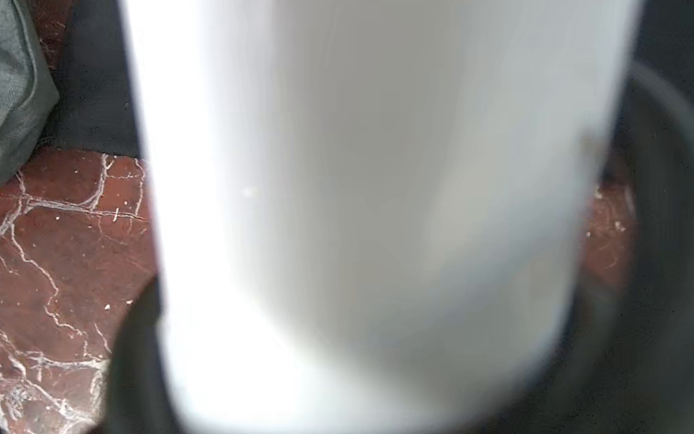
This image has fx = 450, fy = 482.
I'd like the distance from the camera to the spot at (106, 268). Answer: about 12 in
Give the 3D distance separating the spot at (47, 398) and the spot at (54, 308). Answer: about 2 in
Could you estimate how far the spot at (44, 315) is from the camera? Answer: about 12 in
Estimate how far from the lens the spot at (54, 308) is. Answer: about 12 in
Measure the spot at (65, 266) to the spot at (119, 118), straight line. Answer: about 4 in
